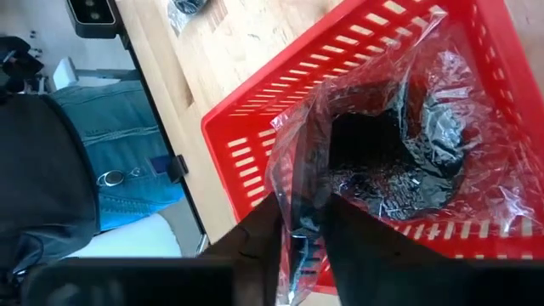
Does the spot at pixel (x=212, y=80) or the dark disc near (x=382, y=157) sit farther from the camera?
The spot at pixel (x=212, y=80) lies farther out.
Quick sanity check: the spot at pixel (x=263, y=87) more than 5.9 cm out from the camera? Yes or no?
Yes.
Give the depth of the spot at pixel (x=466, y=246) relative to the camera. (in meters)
0.114 m from the camera.
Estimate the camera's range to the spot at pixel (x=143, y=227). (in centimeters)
Its depth is about 208.7 cm.
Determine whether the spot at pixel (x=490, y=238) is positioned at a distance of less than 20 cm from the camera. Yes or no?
Yes.
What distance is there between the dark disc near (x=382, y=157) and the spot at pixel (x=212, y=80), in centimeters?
17.8 cm or so.
